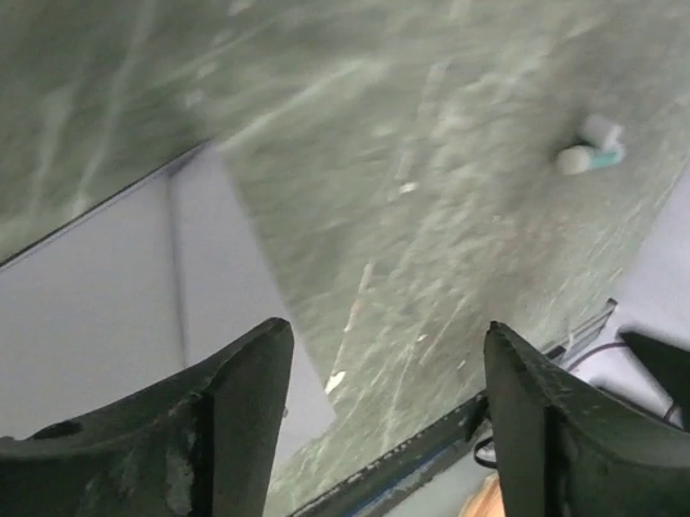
(1) How far are the pincers' tips from the light grey paper envelope @ (x=143, y=286)? Report lengths in cm.
Solution: 9.1 centimeters
